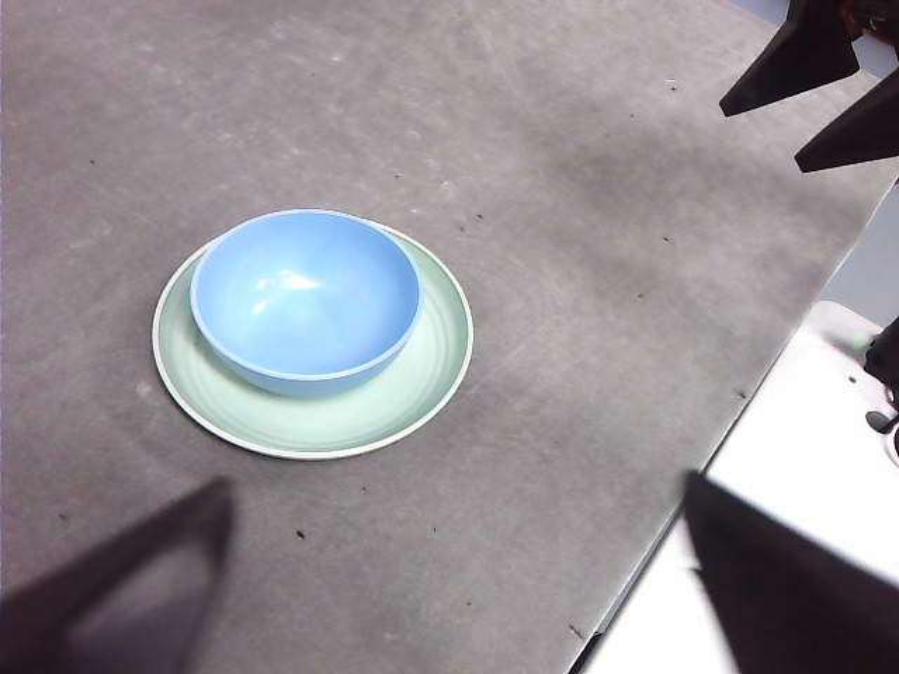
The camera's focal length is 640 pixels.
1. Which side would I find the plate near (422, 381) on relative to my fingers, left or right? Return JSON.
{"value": "left"}
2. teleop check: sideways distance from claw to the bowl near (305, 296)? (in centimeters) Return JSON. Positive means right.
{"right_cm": -10.8}
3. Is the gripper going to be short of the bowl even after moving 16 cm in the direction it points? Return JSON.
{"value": true}
